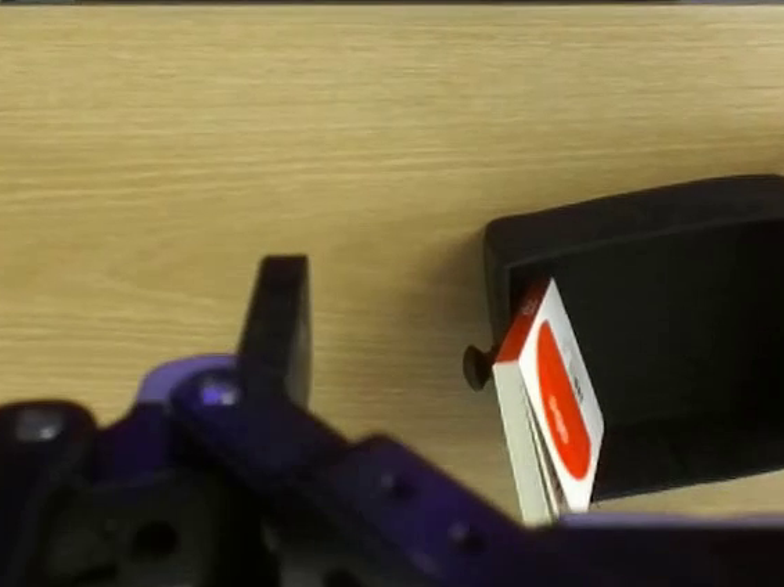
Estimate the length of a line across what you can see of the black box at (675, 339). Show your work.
True size ~ 15.3 cm
Endpoints: (648, 190), (701, 481)
Size in pixels = sqrt((701 - 648)**2 + (481 - 190)**2) = 296 px
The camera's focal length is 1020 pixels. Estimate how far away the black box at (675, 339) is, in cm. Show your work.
Depth = focal length * true size / size in pixels = 1020 * 15.3 / 296 = 52.7 cm
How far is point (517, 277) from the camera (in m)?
0.537
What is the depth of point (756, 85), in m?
0.540
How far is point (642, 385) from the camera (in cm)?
57.7
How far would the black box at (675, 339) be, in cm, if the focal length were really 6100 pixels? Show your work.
Depth = focal length * true size / size in pixels = 6100 * 15.3 / 296 = 315.3 cm
